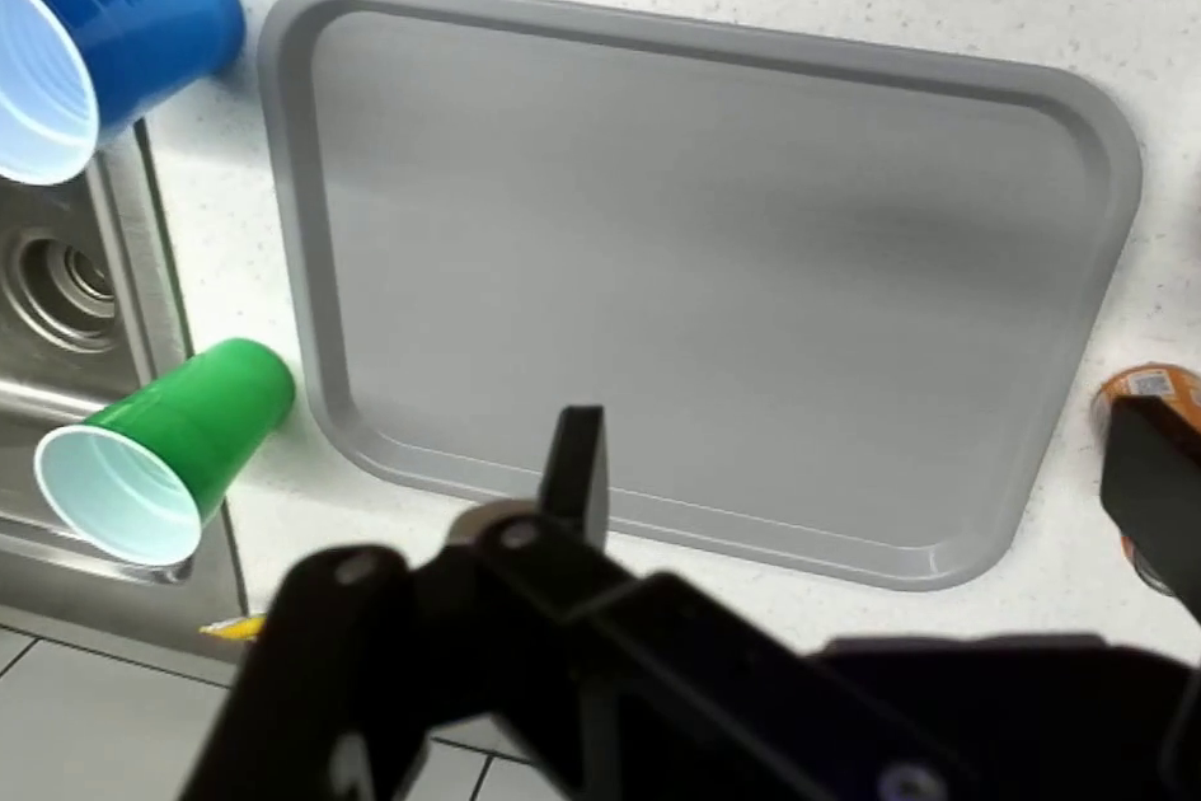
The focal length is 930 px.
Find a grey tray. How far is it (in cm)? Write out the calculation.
Position in the image: (760, 237)
Edge pixels: (284, 233), (1084, 343)
Apparent size = sqrt((1084 - 284)^2 + (343 - 233)^2) = 808 px
Real size ≈ 41.4 cm
Distance from the camera = focal length * real size / apparent size = 930 * 41.4 / 808 = 47.7 cm
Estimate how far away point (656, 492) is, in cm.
55.6
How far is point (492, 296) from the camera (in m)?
0.509
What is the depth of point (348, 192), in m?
0.495
